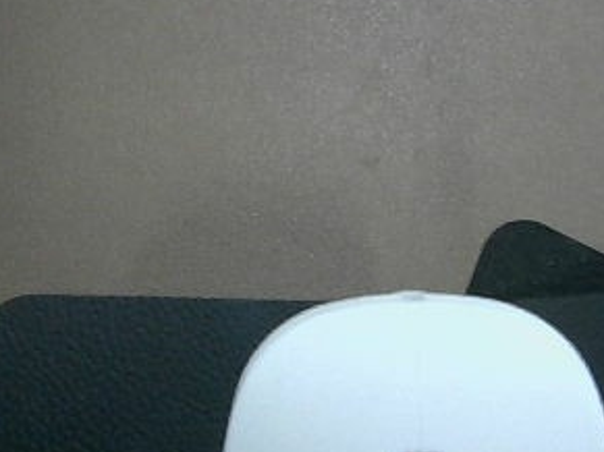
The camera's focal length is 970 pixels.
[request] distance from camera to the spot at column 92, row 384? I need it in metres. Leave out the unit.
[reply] 0.191
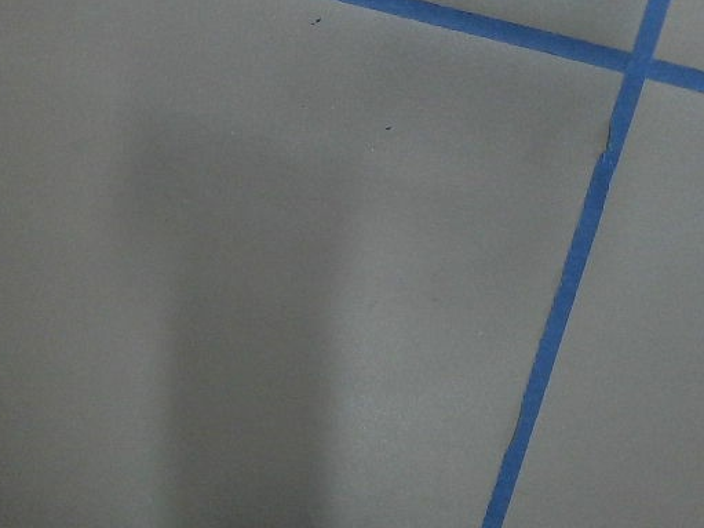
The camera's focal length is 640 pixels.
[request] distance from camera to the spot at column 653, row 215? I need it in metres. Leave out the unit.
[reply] 0.324
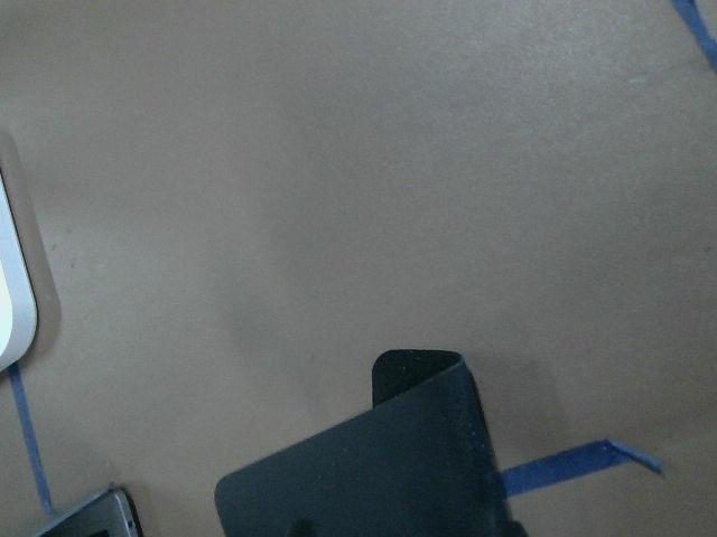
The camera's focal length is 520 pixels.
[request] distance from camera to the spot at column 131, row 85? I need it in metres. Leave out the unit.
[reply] 0.298
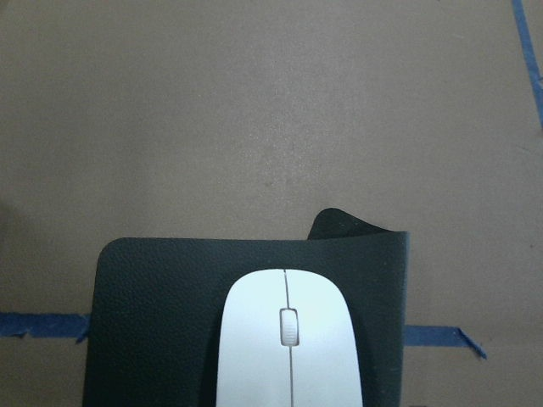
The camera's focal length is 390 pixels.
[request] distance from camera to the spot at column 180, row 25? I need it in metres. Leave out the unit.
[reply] 0.236
